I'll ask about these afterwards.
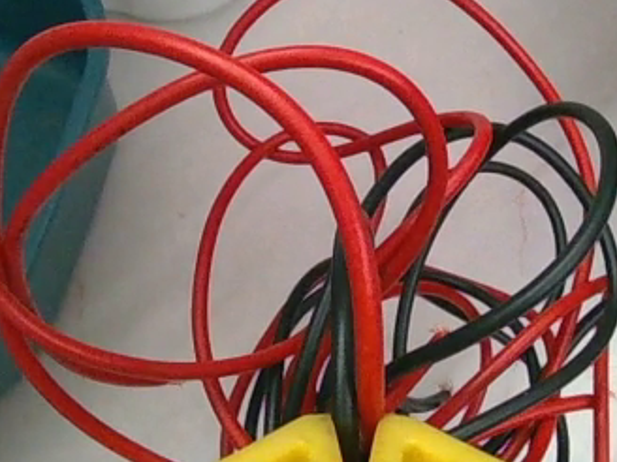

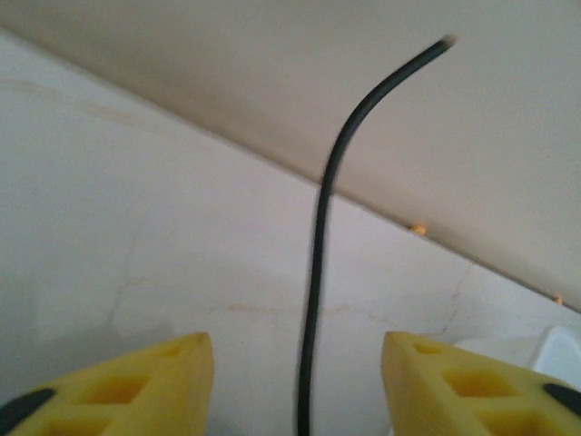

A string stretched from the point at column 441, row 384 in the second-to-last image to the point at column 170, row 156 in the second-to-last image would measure 13.0 cm.
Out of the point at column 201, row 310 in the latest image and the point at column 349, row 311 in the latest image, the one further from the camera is the point at column 349, row 311 in the latest image.
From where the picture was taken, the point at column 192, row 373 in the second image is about 7.8 cm away.
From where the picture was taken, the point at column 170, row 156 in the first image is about 28.2 cm away.
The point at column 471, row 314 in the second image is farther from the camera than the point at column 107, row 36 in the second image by 15.2 cm.
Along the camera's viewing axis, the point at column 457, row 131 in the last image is 15.6 cm out.
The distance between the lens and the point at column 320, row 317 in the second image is 17.3 cm.
